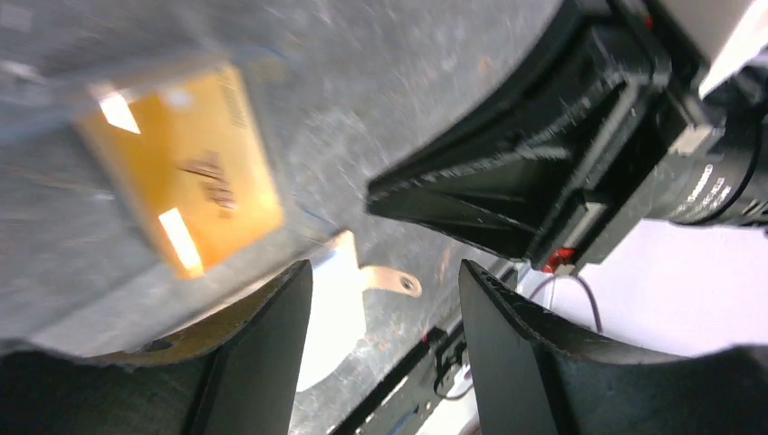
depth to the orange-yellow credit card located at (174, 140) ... 0.16 m
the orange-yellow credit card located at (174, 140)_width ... 0.06 m
